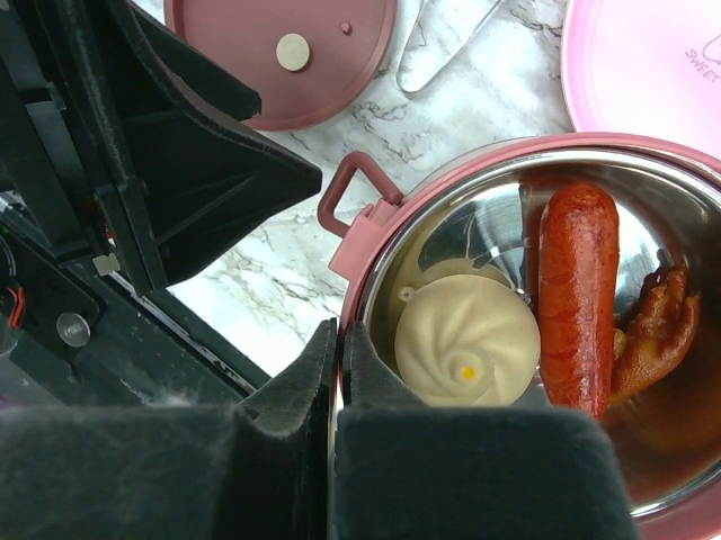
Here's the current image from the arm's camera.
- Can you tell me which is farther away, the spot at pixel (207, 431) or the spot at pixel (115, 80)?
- The spot at pixel (115, 80) is the more distant one.
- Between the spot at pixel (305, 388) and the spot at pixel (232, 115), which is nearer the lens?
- The spot at pixel (305, 388), by the look of it.
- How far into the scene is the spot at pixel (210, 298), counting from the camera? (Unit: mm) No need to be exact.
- About 337 millimeters from the camera.
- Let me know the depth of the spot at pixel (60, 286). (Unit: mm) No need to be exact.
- Somewhere near 351 millimeters.
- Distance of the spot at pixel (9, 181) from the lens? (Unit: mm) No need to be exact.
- Roughly 118 millimeters.
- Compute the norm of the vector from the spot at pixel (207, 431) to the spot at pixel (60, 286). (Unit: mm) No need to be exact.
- My estimate is 394 millimeters.
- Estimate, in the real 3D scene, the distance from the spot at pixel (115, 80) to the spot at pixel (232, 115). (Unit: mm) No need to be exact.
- That's roughly 112 millimeters.
